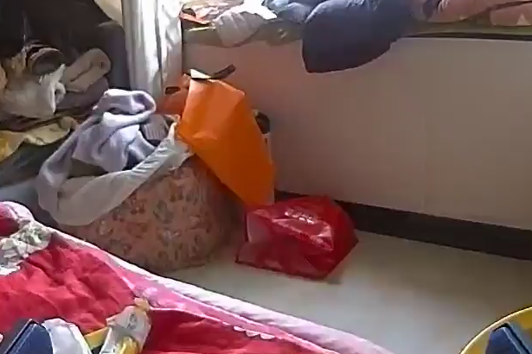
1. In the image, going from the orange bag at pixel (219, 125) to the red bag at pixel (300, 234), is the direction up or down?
down
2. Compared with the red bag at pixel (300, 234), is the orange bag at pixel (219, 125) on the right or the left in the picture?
left
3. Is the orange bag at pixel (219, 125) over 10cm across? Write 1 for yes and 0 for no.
1
